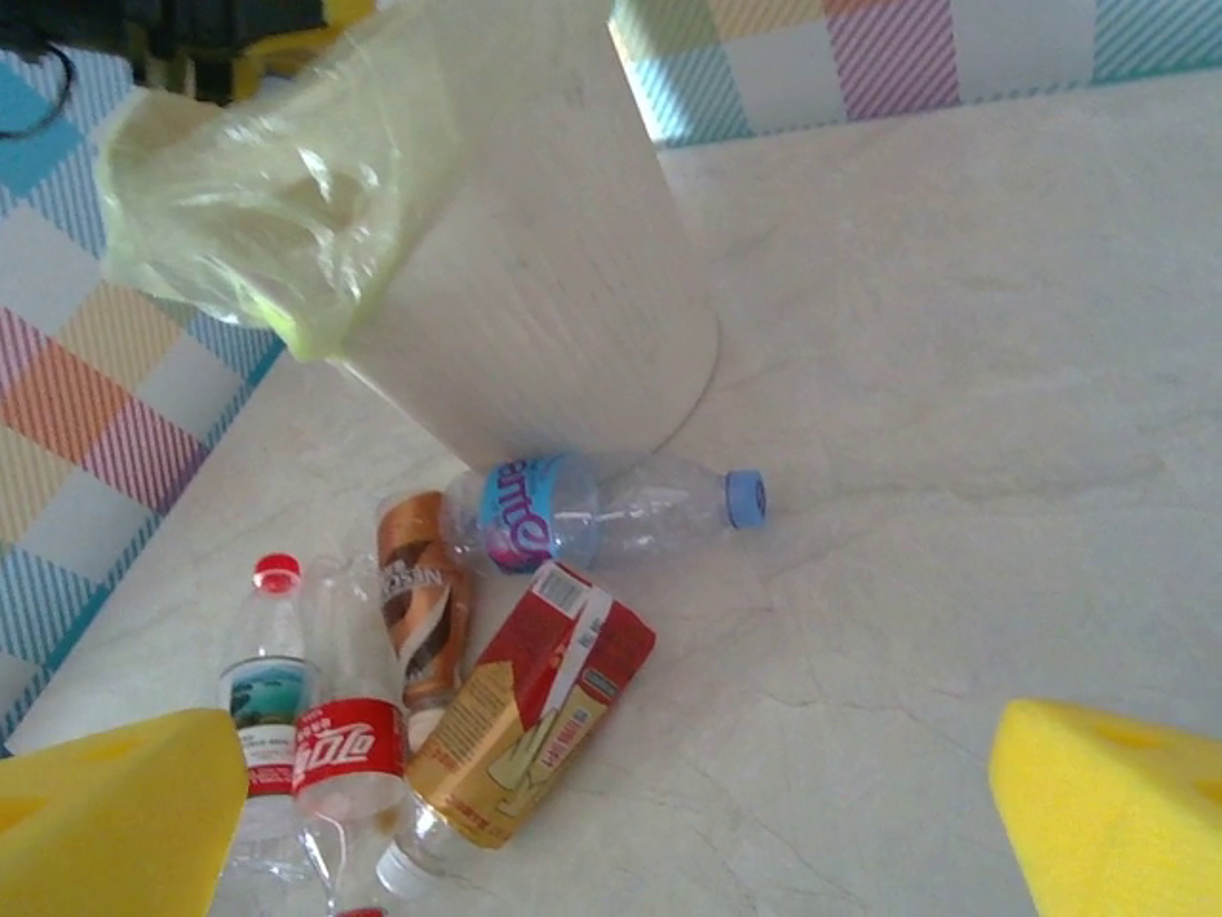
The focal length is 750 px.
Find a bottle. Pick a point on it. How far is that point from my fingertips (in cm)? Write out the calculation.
Where the fingertips would meet: at (614, 744), depth ≈ 9.3 cm
Bottle: at (583, 511), depth ≈ 42.8 cm
Ahead = object depth − fingertip depth = 42.8 − 9.3 = 33.5 cm
Right of the fingertips ≈ -1.2 cm
Down from the fingertips ≈ -0.7 cm
Distance = √(ahead² + right² + down²) = √(33.5² + (-1.2)² + (-0.7)²) = 33.5 cm
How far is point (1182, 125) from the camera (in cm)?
46.4
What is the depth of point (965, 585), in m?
0.369
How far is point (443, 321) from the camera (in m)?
0.377
